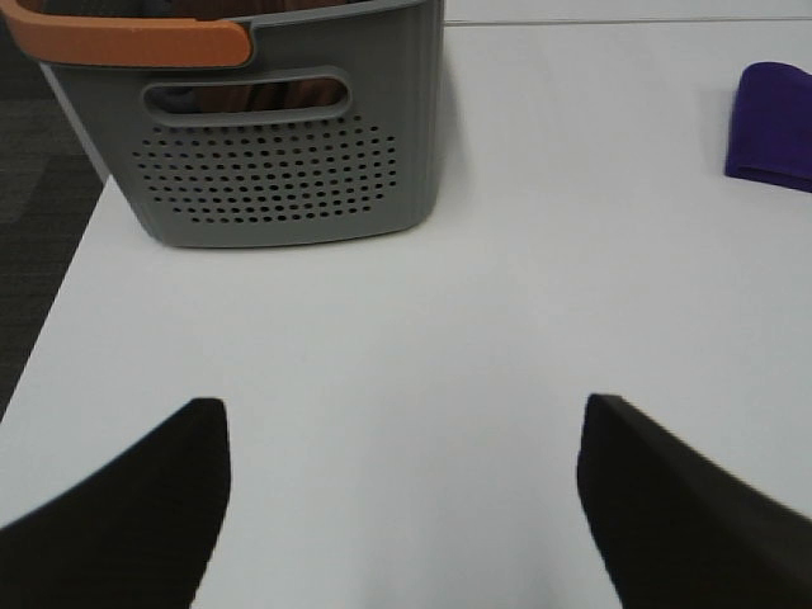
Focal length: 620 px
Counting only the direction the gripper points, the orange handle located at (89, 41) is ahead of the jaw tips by 25.2 centimeters.
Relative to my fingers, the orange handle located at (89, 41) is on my left.
